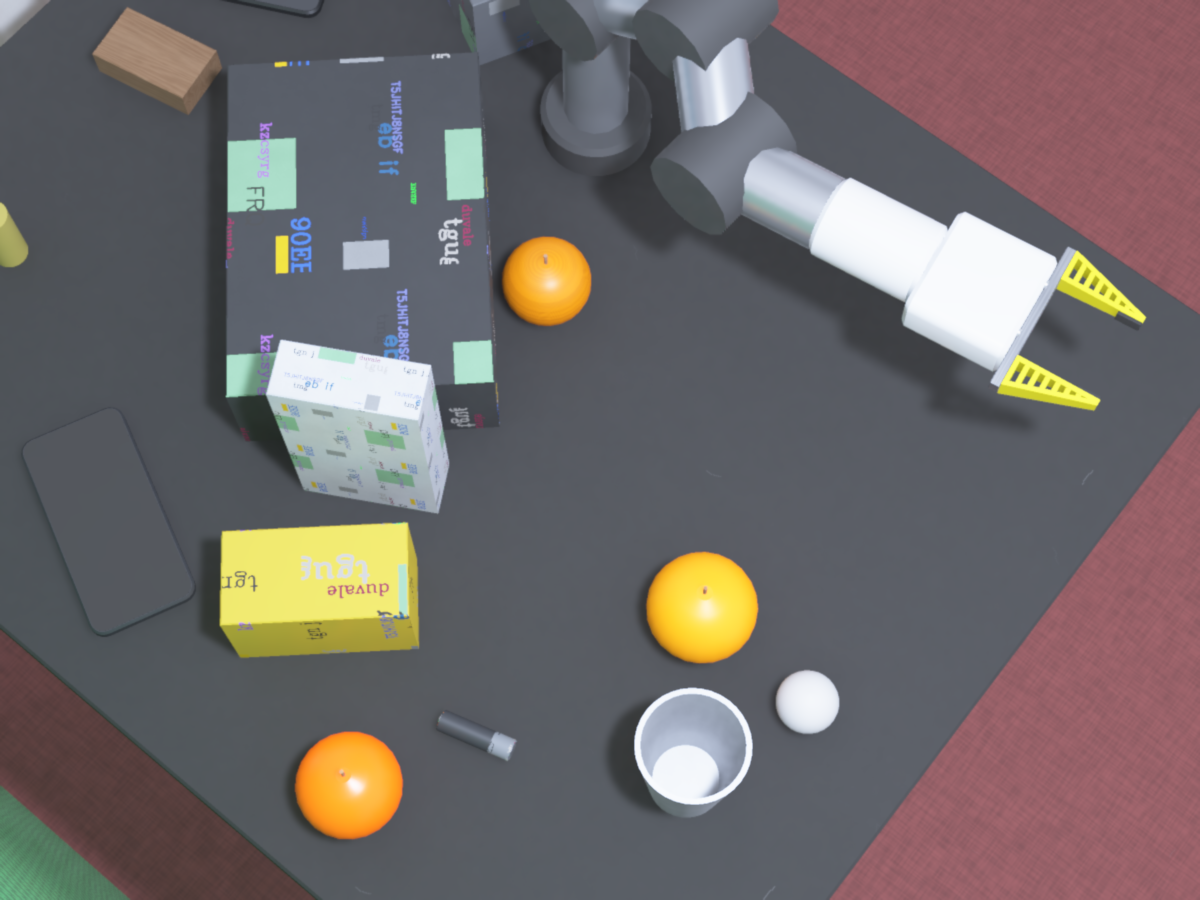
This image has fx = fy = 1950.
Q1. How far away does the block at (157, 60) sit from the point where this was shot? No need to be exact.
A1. 1.4 meters

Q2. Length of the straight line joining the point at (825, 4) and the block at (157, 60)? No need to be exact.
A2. 1.2 meters

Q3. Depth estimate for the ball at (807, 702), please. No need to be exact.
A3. 1.2 meters

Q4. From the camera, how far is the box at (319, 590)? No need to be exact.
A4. 1.2 meters

